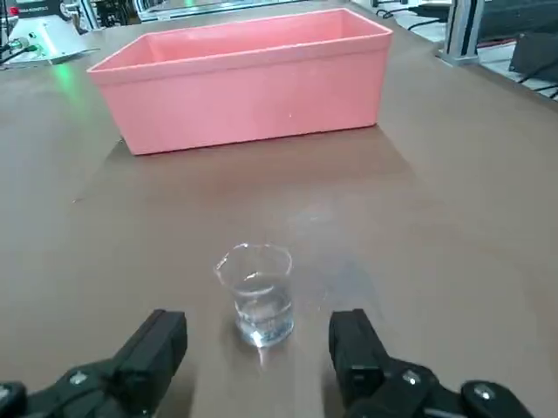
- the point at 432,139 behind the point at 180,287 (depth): 0.135m.
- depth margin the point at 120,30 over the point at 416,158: 1.139m.
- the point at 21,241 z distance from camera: 0.293m.
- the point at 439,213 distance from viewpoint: 0.265m.
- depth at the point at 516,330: 0.181m.
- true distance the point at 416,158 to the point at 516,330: 0.196m.
